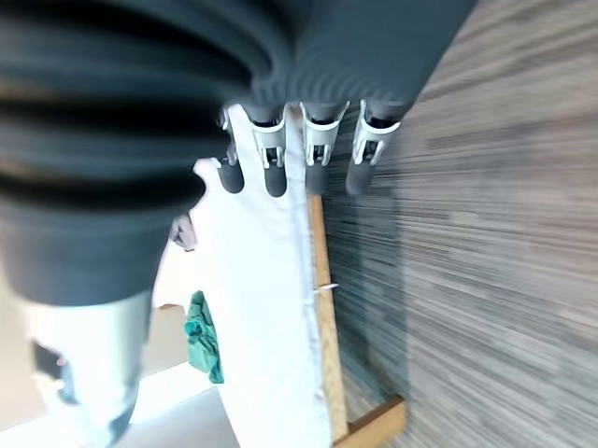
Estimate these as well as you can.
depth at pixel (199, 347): 83.5 cm
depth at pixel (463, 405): 81.7 cm
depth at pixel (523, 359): 63.2 cm
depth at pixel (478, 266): 67.3 cm
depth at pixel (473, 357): 74.9 cm
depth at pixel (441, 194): 71.1 cm
